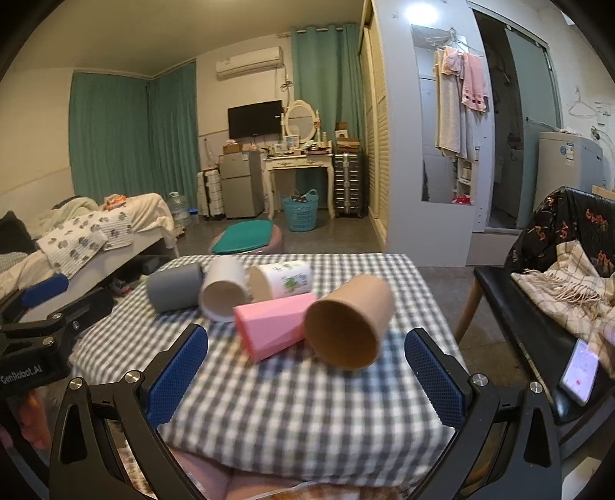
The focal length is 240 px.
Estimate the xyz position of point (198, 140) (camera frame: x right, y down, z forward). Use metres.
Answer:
(-1.568, -1.717, 2.866)

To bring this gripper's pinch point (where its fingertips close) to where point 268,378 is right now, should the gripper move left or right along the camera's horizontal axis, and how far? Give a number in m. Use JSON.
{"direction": "left", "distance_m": 0.043}

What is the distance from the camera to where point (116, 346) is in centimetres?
26.2

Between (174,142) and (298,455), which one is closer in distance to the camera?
(298,455)

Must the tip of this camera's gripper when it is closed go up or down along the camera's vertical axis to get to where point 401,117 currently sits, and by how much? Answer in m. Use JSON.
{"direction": "up", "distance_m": 0.843}

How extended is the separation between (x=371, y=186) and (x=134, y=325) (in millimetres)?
2372

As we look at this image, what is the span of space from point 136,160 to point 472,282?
4.266 meters

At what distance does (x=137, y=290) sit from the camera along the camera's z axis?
41.8 centimetres

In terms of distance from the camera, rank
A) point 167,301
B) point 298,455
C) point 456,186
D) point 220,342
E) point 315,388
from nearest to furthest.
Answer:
point 298,455, point 315,388, point 220,342, point 167,301, point 456,186

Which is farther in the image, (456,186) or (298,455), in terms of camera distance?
(456,186)

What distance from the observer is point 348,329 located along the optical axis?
11.30 inches

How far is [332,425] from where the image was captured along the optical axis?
6.97 inches

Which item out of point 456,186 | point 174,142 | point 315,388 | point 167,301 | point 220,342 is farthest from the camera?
point 174,142

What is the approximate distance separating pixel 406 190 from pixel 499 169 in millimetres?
1796

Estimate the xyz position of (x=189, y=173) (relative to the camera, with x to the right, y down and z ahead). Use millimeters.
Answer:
(-1778, -1289, 3109)

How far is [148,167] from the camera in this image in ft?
9.822

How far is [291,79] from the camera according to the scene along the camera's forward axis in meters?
2.344

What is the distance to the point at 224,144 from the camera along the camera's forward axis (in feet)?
9.235

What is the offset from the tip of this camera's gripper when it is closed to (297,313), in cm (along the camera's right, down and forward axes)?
(-1.2, 2.5, 13.7)

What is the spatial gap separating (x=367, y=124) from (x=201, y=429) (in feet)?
9.055

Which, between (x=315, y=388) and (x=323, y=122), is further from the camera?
(x=323, y=122)

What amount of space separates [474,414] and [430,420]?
17.1 centimetres

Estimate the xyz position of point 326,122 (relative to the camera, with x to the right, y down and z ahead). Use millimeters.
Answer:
(229, -1632, 2492)

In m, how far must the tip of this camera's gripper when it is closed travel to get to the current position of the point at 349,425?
0.129

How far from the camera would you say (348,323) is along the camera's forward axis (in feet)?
0.963

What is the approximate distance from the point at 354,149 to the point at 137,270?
93.64 inches

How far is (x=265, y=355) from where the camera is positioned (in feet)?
0.824
